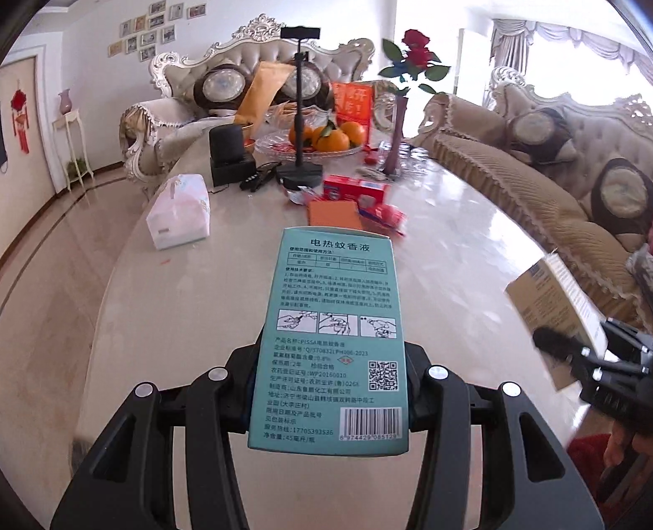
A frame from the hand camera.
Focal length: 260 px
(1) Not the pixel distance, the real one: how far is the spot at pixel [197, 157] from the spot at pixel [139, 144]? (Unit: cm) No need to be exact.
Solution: 81 centimeters
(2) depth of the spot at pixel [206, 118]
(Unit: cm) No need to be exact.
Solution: 124 centimeters
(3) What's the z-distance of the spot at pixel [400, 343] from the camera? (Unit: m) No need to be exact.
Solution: 0.08 meters
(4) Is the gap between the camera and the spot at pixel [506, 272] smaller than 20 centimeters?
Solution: no
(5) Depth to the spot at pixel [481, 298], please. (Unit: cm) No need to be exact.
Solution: 28 centimeters
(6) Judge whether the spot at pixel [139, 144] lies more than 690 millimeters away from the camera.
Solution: yes
